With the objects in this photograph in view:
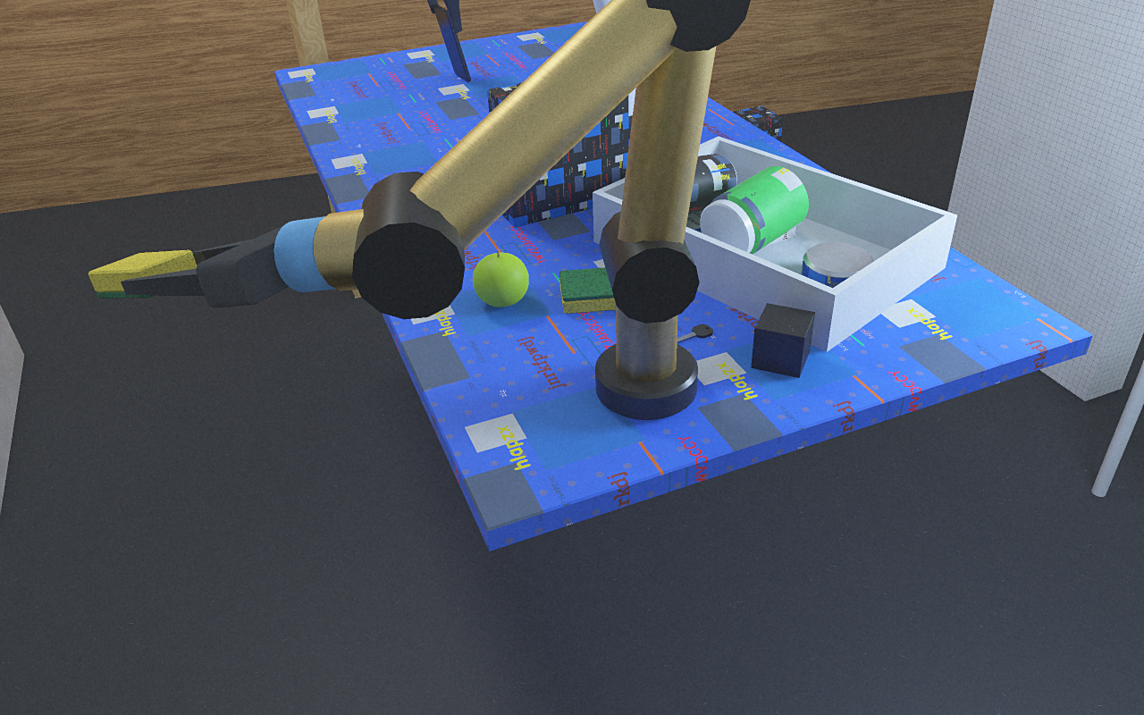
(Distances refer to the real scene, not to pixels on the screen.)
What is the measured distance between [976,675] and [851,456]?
59.3 centimetres

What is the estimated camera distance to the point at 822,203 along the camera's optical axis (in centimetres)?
124.8

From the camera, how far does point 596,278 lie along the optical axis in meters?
1.128

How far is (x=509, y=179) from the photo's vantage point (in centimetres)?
69.4

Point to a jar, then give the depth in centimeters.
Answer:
(757, 210), 111.0 centimeters

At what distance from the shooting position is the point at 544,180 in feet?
4.201

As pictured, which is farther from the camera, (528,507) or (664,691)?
(664,691)

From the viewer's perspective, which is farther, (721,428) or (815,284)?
(815,284)

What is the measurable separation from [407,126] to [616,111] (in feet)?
1.703

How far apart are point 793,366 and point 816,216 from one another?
0.368 meters

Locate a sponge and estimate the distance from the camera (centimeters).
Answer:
[138,269], 79.4 centimeters

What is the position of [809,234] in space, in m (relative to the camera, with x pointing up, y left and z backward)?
(0.169, -0.326, -1.242)

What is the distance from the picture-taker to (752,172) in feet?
4.321

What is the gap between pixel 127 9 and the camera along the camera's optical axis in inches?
121.10

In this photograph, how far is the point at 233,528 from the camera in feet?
6.528

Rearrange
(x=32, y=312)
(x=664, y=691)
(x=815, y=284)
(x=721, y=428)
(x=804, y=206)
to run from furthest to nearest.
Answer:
(x=32, y=312) → (x=664, y=691) → (x=804, y=206) → (x=815, y=284) → (x=721, y=428)

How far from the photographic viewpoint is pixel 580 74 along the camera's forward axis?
696mm

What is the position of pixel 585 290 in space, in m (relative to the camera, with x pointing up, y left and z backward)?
(0.081, -0.017, -1.105)

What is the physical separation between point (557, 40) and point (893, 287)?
1.215m
